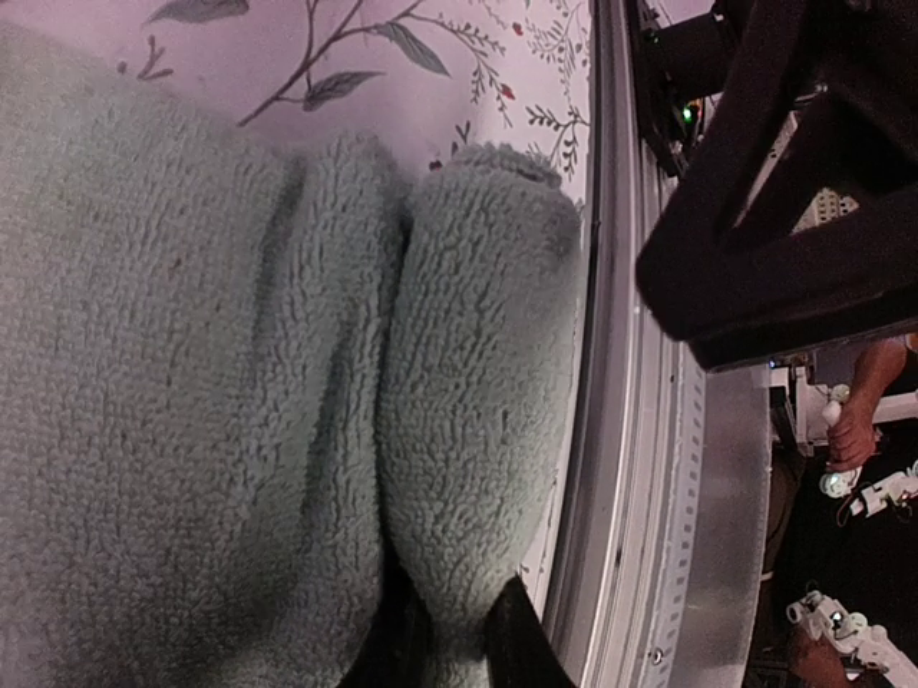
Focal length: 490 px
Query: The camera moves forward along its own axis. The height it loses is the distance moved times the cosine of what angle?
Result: 47°
